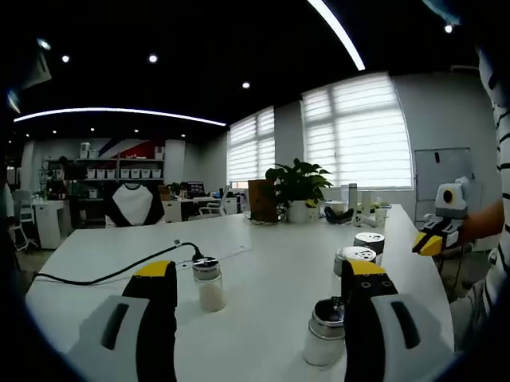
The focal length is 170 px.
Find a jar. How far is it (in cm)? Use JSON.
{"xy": [205, 267], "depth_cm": 21.7}
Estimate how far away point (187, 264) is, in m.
0.387
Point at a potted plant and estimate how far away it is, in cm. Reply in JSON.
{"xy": [298, 183], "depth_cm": 90.1}
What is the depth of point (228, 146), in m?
4.350
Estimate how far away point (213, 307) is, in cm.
21.4
